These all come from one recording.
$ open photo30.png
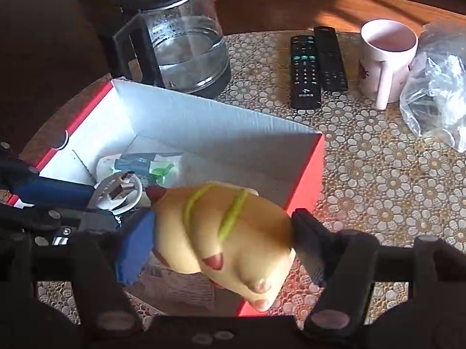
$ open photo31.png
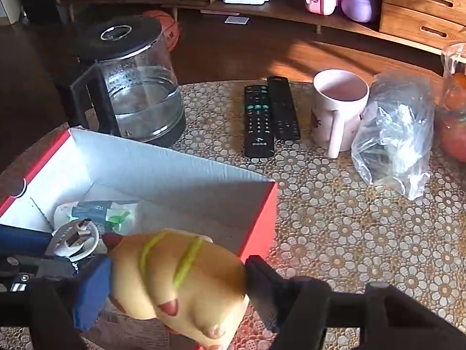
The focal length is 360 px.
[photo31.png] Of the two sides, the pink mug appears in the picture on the right.
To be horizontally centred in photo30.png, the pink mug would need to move left.
